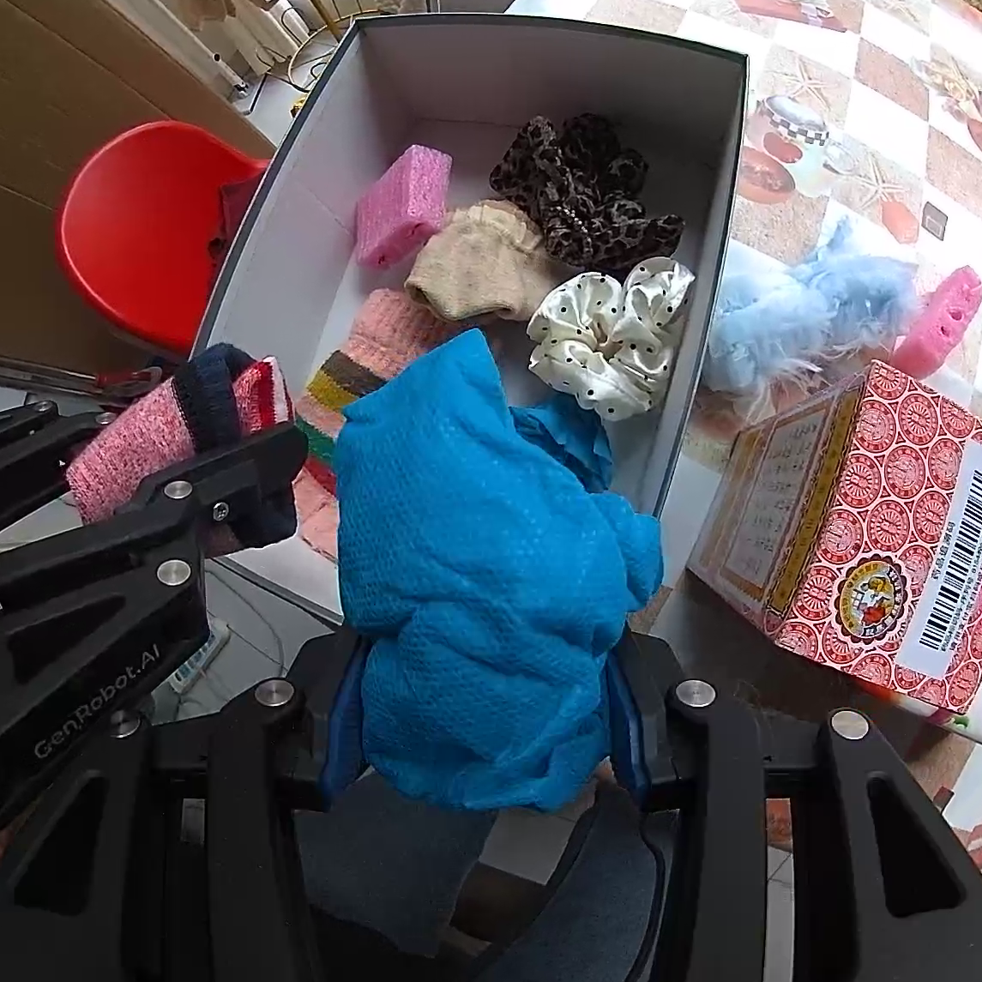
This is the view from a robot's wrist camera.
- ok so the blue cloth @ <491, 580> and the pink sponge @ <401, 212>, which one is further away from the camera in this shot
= pink sponge
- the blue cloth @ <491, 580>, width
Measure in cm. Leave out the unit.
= 5.2
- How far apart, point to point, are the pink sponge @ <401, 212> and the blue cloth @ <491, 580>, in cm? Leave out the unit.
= 21.5
